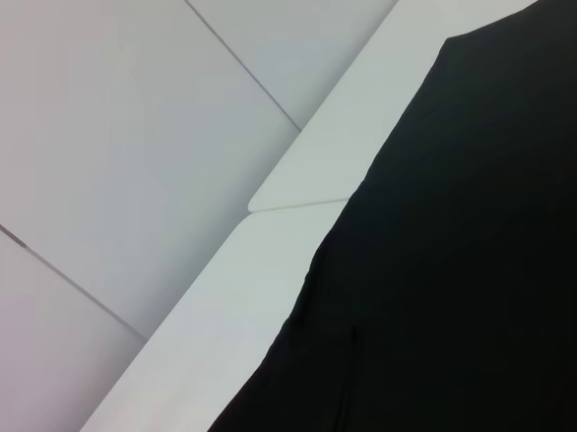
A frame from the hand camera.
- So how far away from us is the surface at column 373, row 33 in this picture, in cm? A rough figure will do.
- 102 cm
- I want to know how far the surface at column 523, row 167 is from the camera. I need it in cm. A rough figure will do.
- 47 cm
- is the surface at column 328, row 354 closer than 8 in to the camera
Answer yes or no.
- no
